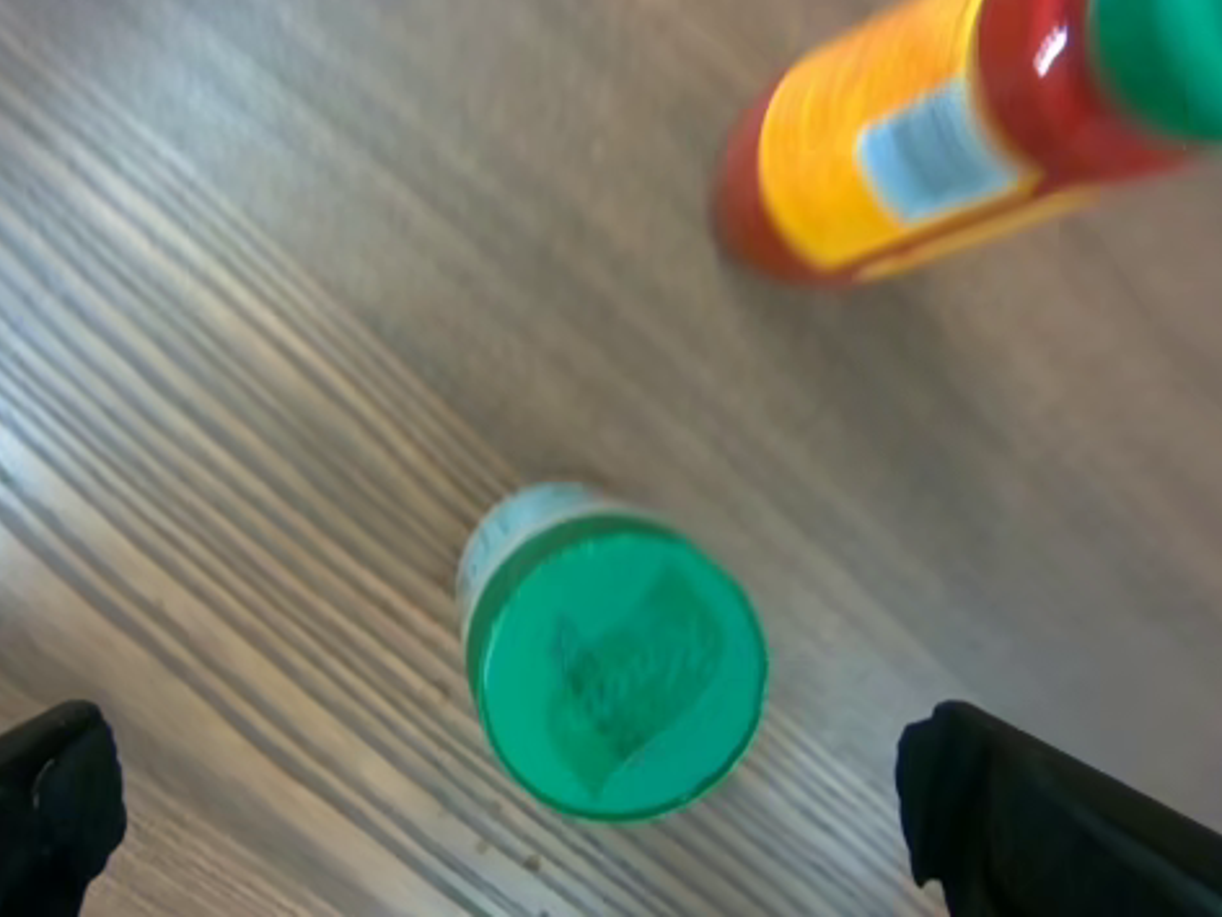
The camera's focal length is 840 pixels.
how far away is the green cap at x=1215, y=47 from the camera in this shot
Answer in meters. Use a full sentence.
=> The range from the camera to the green cap at x=1215, y=47 is 0.110 m.
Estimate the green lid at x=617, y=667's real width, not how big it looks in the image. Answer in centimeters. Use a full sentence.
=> The width of the green lid at x=617, y=667 is 6.3 cm.
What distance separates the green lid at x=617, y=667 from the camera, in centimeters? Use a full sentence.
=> Measured from the camera, the green lid at x=617, y=667 is 18.3 cm away.
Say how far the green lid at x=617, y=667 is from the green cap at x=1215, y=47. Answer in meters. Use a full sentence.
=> The direct distance between the green lid at x=617, y=667 and the green cap at x=1215, y=47 works out to 0.143 m.
